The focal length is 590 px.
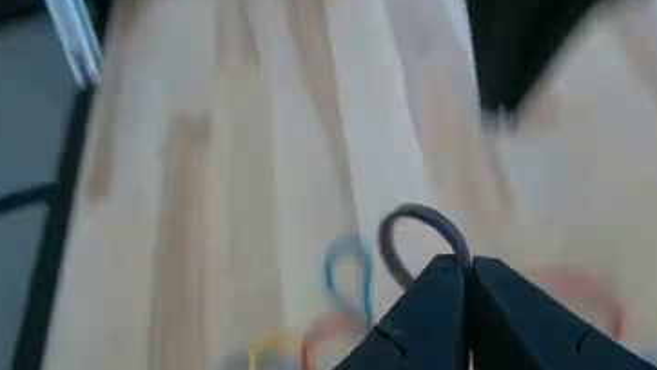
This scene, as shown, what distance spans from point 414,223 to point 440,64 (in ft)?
0.393

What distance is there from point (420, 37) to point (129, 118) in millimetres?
216

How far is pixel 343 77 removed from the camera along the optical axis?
0.403 m

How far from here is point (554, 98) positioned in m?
0.333

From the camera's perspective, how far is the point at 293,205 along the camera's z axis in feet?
1.160

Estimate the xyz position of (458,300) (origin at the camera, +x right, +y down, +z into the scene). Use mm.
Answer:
(19, 17, 84)

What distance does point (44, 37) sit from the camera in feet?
1.837

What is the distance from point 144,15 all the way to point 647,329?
1.506ft

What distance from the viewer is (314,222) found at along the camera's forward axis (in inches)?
13.42

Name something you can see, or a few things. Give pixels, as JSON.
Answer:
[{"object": "dark band", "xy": [427, 233]}]

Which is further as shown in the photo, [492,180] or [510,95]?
[492,180]

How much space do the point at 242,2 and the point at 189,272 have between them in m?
0.243

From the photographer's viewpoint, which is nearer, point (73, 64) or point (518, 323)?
point (518, 323)

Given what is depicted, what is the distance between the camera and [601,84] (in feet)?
1.074

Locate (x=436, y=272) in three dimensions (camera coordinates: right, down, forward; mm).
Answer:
(18, 14, 95)

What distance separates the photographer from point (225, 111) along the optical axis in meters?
0.422

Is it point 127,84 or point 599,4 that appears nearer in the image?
point 599,4

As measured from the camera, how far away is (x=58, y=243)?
40.0 cm
